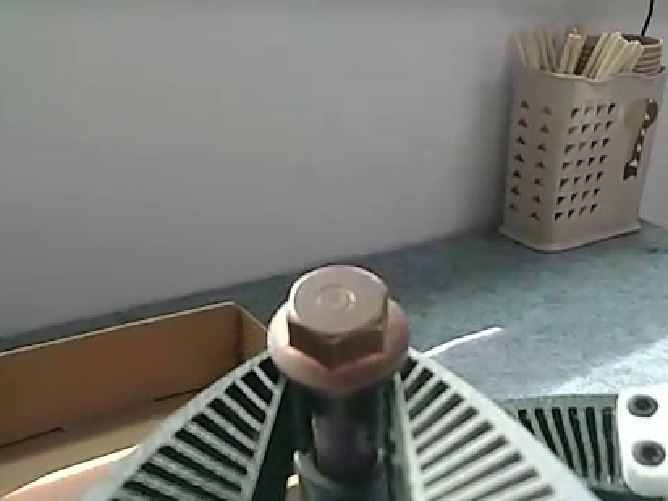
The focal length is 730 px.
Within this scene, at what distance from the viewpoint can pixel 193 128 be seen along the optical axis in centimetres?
49.8

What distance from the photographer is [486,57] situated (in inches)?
24.34

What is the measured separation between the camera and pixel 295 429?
0.11 m

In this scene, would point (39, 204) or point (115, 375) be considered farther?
point (39, 204)

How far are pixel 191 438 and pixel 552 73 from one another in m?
0.57

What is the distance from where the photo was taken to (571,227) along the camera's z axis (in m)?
0.65

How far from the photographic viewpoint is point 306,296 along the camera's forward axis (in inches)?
4.18

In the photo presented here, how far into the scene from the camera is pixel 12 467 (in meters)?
0.36

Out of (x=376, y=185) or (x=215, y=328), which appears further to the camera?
(x=376, y=185)

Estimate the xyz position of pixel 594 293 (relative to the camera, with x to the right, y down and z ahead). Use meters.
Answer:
(0.208, 0.034, 0.575)

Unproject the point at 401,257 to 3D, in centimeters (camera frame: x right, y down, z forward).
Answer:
(5.8, 0.6, 62.3)

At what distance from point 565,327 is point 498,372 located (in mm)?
88

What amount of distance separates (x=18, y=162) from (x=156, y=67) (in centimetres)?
10.1

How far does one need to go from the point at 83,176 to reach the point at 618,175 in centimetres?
46.1

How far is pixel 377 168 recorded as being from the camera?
23.61 inches

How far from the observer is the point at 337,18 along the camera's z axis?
52.5 centimetres

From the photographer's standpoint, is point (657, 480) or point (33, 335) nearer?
point (657, 480)
